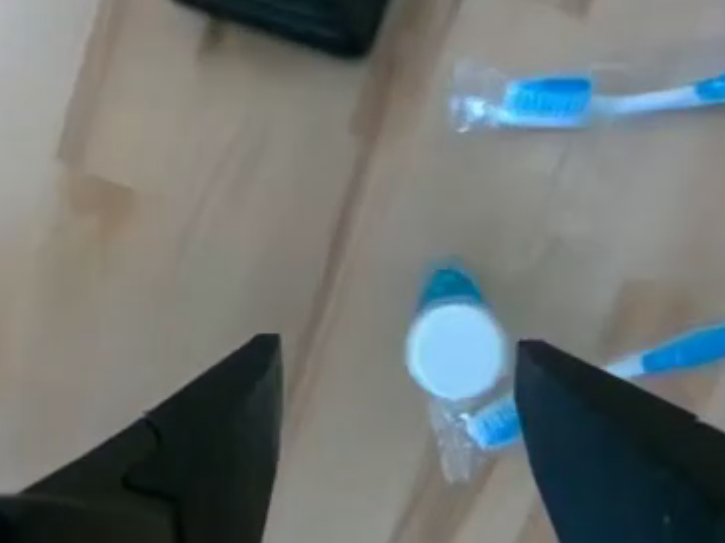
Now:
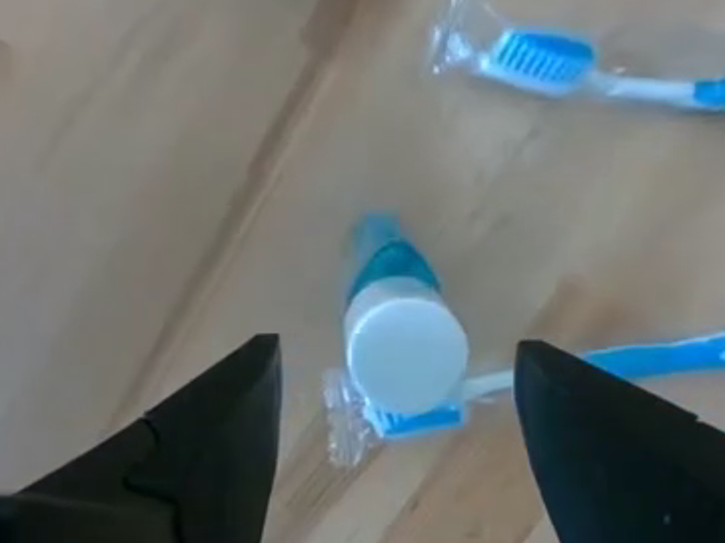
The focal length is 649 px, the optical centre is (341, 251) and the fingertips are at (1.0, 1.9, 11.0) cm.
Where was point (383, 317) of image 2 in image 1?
[431, 326]
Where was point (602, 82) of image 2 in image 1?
[607, 105]
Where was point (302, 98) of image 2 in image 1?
[361, 179]
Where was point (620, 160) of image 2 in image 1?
[647, 167]
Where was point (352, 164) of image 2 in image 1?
[413, 222]
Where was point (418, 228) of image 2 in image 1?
[481, 263]
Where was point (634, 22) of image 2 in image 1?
[629, 48]
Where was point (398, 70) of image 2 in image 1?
[434, 138]
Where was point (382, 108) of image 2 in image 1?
[427, 172]
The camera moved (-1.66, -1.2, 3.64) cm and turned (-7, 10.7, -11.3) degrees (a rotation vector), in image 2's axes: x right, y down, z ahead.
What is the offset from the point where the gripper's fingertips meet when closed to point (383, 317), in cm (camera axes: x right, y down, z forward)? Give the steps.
In image 1: (431, 326)
Lens distortion: small
With the camera's turn undone = (431, 326) rotated by (7, -10.7, 11.3) degrees = (301, 250)
Disparity in x = 301 - 383 = -82 px
Pixels from centre = 301 - 341 = -40 px
Depth = (focal length · move right - pixels from centre · move ahead) / disparity = (649 · (-1.66) - (-40) · 3.64) / (-82) = (-1077.34 - (-145.6)) / (-82) = -931.74 / (-82) = 11.4 cm
Right of the camera = (x - centre x) · depth / focal length = (383 - 341) · 11.4 / 649 = 0.7 cm
Down from the camera = (y - centre y) · depth / focal length = (317 - 251) · 11.4 / 649 = 1.2 cm
Offset = (right, down, depth) - fingertips = (0.7, 1.2, 11.4) - (1.0, 1.9, 11.0) = (-0.3, -0.7, 0.4) cm
Would the fingertips close on that exact spot? maybe
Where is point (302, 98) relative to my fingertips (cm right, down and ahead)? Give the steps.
In image 1: (361, 179)
Lens distortion: small
With the camera's turn undone = (361, 179) rotated by (7, -10.7, 11.3) degrees = (261, 90)
Disparity in x = 261 - 302 = -41 px
Pixels from centre = 261 - 341 = -80 px
Depth = (focal length · move right - pixels from centre · move ahead) / disparity = (649 · (-1.66) - (-80) · 3.64) / (-41) = (-1077.34 - (-291.2)) / (-41) = -786.14 / (-41) = 19.2 cm
Right of the camera = (x - centre x) · depth / focal length = (302 - 341) · 19.2 / 649 = -1.2 cm
Down from the camera = (y - centre y) · depth / focal length = (98 - 251) · 19.2 / 649 = -4.5 cm
Offset = (right, down, depth) - fingertips = (-1.2, -4.5, 19.2) - (1.0, 1.9, 11.0) = (-2.2, -6.4, 8.2) cm
Would the fingertips close on that exact spot? no
